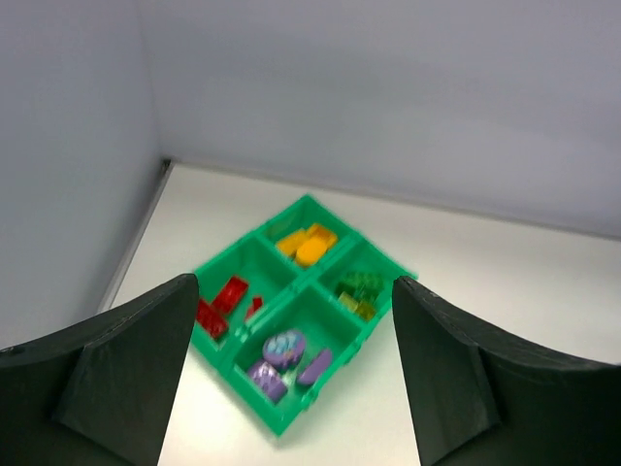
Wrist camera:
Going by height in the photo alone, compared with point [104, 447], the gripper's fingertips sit higher.
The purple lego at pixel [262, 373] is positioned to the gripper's left.
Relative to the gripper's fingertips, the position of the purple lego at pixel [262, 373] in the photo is lower.
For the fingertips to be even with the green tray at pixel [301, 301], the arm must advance 20.9 centimeters.
